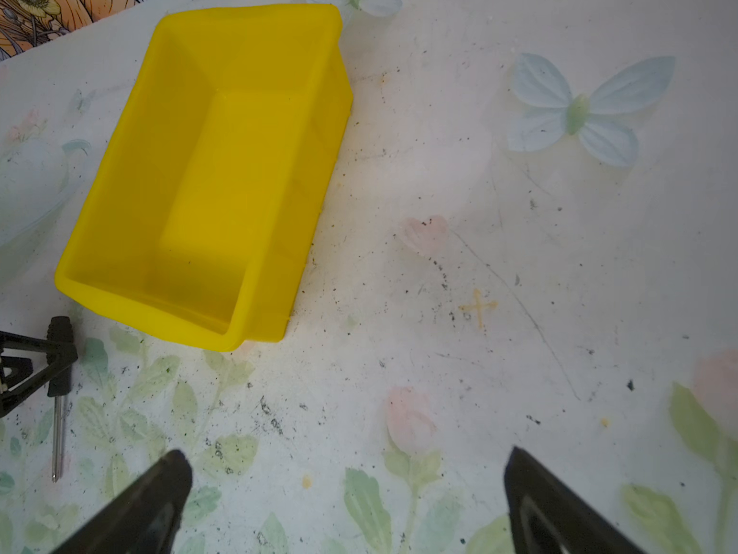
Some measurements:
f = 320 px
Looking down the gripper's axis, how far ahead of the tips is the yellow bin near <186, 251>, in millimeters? The yellow bin near <186, 251> is 231 millimeters ahead.
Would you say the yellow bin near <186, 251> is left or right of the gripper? Left for the yellow bin near <186, 251>.
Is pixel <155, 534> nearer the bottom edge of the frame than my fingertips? Yes.
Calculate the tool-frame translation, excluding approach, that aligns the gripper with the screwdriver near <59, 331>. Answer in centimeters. Move 28.2 centimeters left and 9.7 centimeters down.
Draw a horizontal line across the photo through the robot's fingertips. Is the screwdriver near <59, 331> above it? Yes.
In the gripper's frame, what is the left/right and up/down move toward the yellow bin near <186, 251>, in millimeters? Move 151 millimeters left and 28 millimeters down.
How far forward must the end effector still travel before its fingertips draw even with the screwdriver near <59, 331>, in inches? 8.1 inches from the fingertips.
